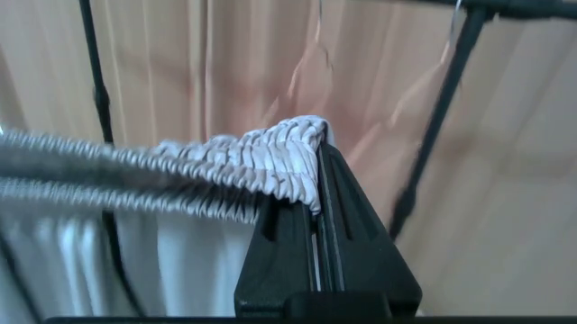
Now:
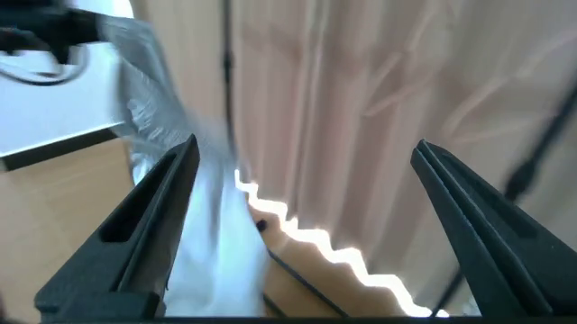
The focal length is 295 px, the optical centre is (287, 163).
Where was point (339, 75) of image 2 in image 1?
[233, 105]
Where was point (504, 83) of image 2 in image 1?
[381, 111]
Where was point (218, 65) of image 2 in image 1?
[96, 94]
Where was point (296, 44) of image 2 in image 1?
[184, 73]
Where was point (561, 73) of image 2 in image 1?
[421, 102]
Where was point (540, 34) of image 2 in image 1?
[402, 69]
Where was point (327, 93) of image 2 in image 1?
[223, 123]
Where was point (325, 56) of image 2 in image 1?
[217, 86]
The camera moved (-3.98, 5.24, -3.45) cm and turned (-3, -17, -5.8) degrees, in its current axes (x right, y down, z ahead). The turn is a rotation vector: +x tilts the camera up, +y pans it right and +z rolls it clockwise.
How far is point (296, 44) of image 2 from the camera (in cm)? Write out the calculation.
Same point in image 1: (184, 73)
Lens distortion: small
Corrected for the turn = (184, 73) rotated by (3, 17, 5.8) degrees = (284, 56)
Shift in x = 284 - 296 = -12 px
Pixels from centre = 284 - 287 = -3 px
Depth = (focal length * move right - pixels from centre * move ahead) / shift = (295 * (-3.98) - (-3) * (-3.45)) / (-12) = (-1174.1 - 10.35) / (-12) = -1184.45 / (-12) = 98.7 cm
